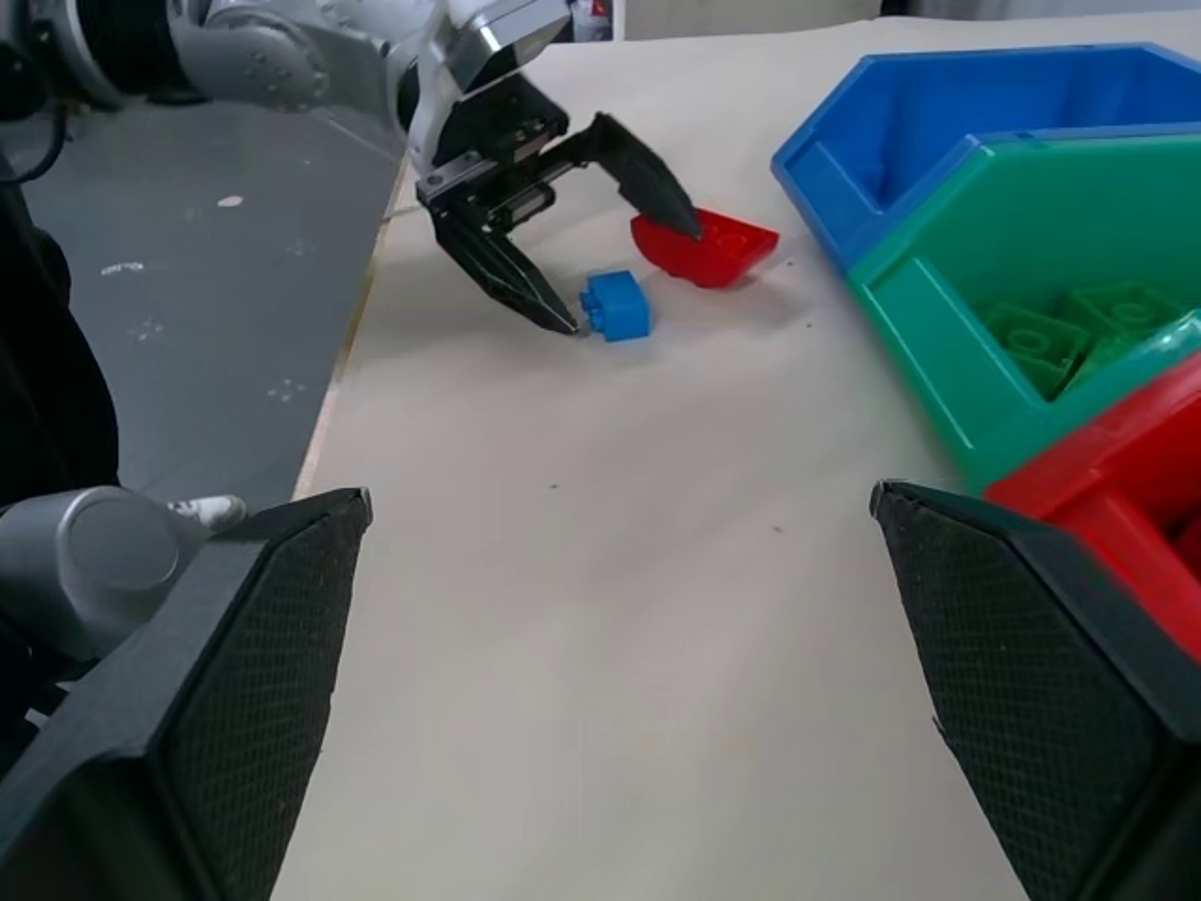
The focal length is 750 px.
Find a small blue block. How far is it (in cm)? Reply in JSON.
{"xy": [614, 301], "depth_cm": 30.6}
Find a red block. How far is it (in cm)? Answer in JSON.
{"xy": [1119, 483], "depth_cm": 17.9}
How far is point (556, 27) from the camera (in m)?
0.28
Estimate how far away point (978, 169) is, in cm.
25.2
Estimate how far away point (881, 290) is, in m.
0.27
